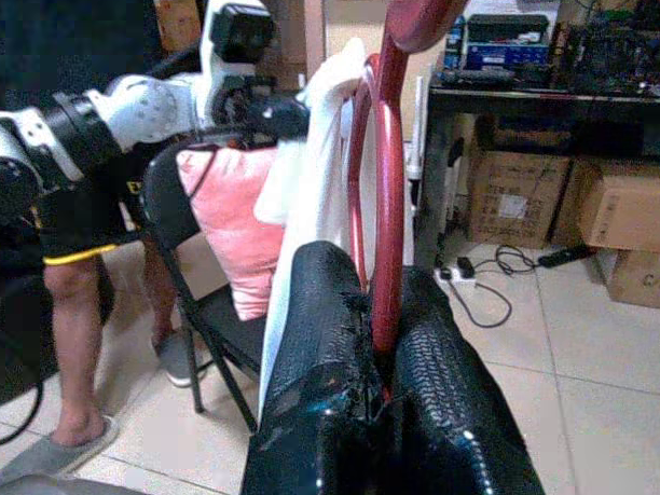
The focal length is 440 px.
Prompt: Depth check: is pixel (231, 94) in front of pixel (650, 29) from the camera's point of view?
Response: Yes.

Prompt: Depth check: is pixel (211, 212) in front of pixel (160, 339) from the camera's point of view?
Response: Yes.

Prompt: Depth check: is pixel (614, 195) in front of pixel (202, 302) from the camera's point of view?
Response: No.

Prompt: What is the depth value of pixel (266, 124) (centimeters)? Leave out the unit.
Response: 38.0

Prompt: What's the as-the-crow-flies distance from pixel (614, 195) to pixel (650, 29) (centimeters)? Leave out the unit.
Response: 49.8

